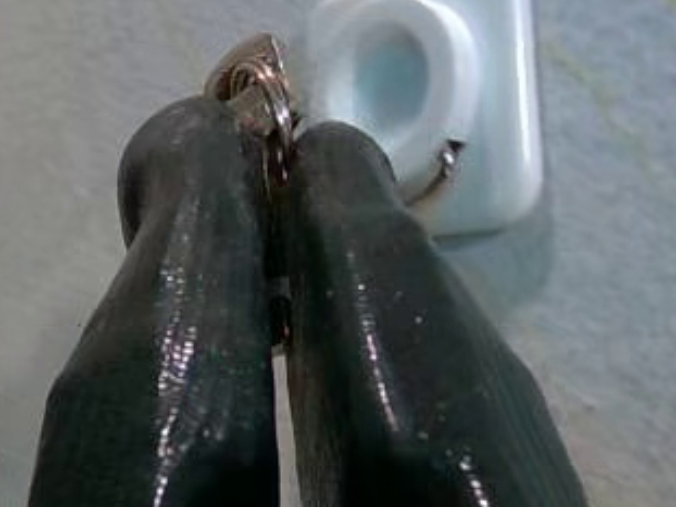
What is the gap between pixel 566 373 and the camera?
113 mm

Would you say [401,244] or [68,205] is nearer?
[401,244]

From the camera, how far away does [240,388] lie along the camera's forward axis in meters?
0.06

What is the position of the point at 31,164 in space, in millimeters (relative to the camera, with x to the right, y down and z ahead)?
(-79, -23, 224)

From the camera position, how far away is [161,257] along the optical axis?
72 mm

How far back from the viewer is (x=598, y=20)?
0.368 feet

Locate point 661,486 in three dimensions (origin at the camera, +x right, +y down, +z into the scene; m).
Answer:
(0.035, 0.025, 0.105)

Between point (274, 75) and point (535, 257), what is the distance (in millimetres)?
44

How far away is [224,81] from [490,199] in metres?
0.04

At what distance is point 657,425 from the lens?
106 mm

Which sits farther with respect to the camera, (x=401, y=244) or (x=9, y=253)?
(x=9, y=253)

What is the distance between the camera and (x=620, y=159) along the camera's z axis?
11.0 centimetres

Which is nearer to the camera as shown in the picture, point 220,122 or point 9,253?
point 220,122

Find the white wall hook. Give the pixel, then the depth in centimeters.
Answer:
(437, 79), 12.1 centimeters

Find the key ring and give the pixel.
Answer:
(255, 70)

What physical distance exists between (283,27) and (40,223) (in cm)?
9.6

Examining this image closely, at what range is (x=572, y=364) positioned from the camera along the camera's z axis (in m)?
0.11

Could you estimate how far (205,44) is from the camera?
0.17 meters

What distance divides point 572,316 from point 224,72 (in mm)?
59
